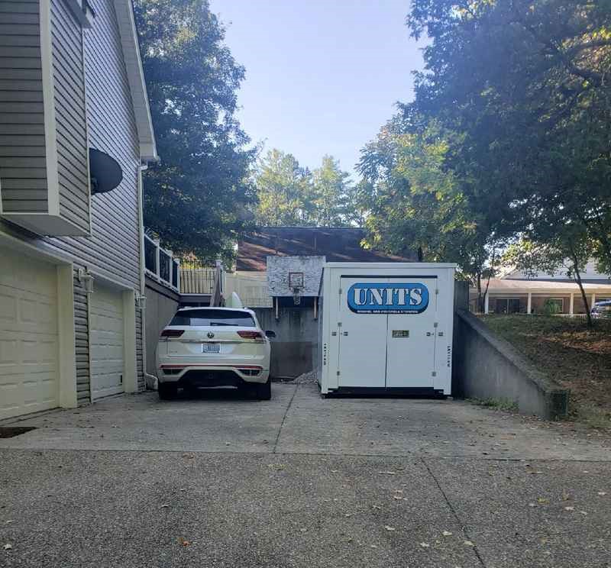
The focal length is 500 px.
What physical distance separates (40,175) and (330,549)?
522 centimetres

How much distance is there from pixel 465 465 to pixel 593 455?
1.40 meters

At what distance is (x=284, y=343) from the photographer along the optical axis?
66.8 feet

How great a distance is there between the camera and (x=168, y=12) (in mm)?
19531

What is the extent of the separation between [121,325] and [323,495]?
7960 mm

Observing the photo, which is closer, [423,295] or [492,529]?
[492,529]

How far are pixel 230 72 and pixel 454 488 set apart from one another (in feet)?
66.3

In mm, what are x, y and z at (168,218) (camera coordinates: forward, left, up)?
(18422, 5021, 2392)

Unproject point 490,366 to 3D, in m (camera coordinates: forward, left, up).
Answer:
(8.80, -3.24, -1.45)

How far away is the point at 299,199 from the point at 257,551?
4394 cm

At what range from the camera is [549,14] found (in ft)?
24.4

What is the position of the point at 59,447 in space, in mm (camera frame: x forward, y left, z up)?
(4664, 2277, -1519)

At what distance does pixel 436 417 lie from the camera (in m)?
6.73

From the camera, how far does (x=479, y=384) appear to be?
934 centimetres

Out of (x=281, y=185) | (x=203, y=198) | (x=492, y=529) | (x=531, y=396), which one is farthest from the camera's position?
(x=281, y=185)

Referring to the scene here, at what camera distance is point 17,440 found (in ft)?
16.2

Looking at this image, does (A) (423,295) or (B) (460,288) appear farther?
(B) (460,288)

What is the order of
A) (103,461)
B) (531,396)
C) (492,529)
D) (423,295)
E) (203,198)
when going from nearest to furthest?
(492,529)
(103,461)
(531,396)
(423,295)
(203,198)

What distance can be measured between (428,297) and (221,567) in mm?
7003

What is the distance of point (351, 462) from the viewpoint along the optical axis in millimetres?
4371

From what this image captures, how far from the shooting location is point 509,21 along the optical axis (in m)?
7.62

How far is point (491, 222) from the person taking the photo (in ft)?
29.6

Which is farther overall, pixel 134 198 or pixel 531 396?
pixel 134 198
